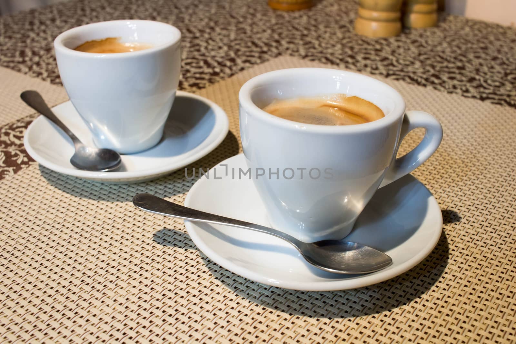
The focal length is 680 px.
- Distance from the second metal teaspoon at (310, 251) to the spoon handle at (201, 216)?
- 5.4 centimeters
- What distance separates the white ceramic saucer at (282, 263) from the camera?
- 31.4 centimeters
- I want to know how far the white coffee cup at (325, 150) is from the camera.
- 29.2 centimeters
